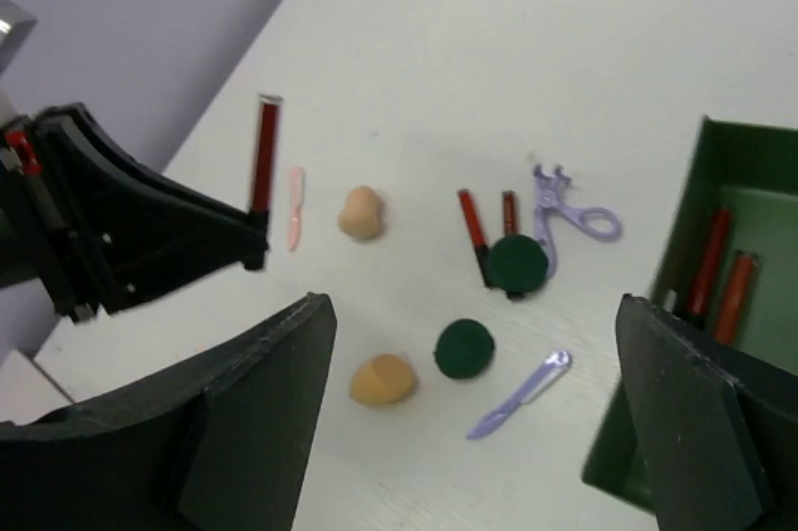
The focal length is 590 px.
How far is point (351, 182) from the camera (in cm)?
62.9
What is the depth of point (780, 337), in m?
0.286
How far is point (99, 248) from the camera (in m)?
0.284
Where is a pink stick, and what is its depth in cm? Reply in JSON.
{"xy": [296, 206], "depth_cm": 64.4}
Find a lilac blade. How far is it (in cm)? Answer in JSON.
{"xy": [522, 393], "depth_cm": 46.3}
